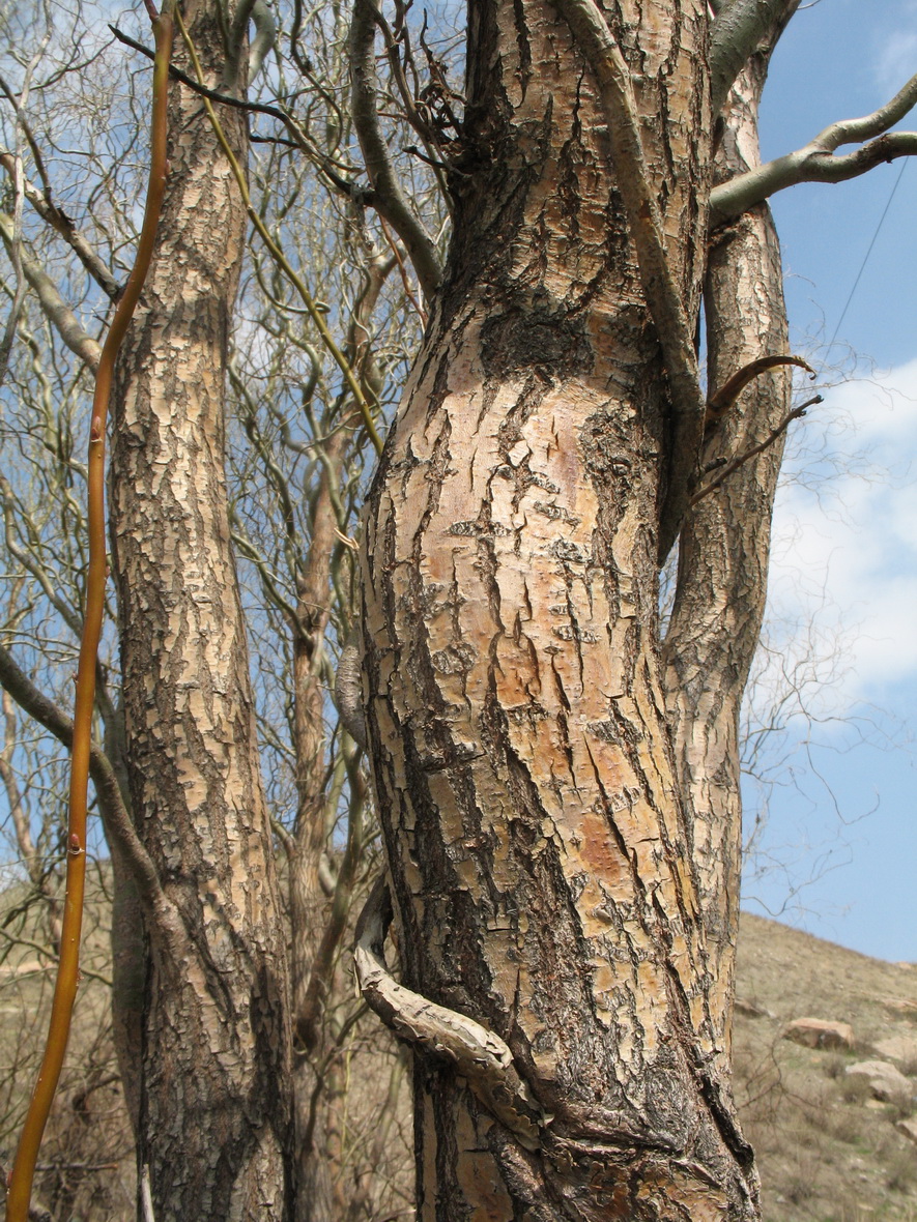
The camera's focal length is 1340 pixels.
When the thin twig at <753, 449> and the bare branch at <441, 1027> are compared by camera distance, the farther is the thin twig.
In camera coordinates, pixel <591, 457> has a depth of 98.9cm.
In this image, the depth of pixel <579, 898> is roughly 87.6cm.
The camera's distance to pixel <599, 999> comes out to 85.9cm.
The z-distance from the camera to pixel <523, 311> is 101.5cm.
Straight-line distance, pixel <523, 311> to the thin twig at <753, 449>: 23.1cm.
